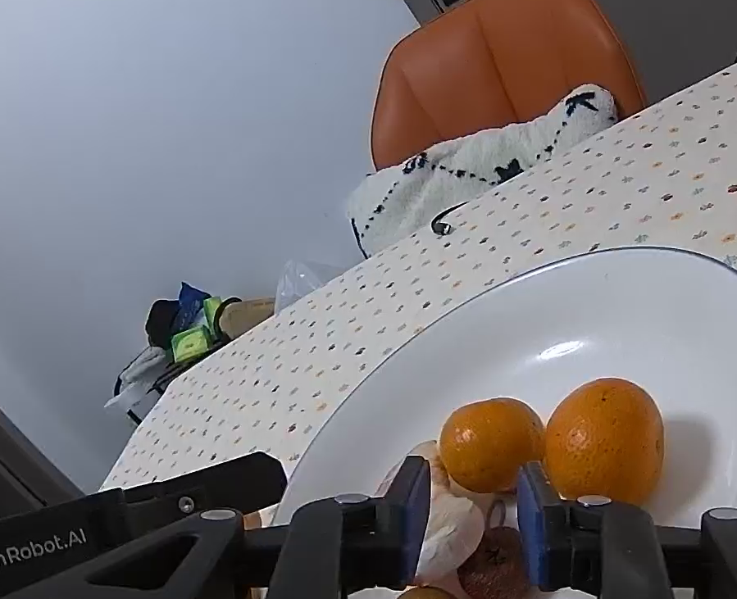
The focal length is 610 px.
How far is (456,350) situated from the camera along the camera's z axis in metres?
0.279

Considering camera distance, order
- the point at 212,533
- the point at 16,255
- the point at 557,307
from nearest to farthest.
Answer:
the point at 212,533 < the point at 557,307 < the point at 16,255

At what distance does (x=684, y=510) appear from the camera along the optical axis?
158 millimetres

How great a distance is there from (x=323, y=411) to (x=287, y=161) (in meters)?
1.533

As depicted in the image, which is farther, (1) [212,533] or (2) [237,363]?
(2) [237,363]

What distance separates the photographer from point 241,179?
1877 mm

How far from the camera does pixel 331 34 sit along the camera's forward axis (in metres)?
1.612

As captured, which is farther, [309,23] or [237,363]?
[309,23]

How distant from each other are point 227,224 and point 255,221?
0.326 ft

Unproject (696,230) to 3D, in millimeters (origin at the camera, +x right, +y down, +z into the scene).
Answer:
(165, -37, 279)

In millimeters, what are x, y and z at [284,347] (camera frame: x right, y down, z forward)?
(-74, 41, 533)

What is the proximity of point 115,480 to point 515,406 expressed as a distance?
0.480 metres

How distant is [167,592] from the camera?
6.7 centimetres

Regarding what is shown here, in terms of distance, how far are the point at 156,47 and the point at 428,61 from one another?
114.5 centimetres

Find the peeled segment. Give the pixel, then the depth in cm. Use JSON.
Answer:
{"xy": [452, 521], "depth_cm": 16.8}

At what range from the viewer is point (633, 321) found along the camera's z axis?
0.224 m

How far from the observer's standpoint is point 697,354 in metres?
0.190

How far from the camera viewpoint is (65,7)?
1.677 metres
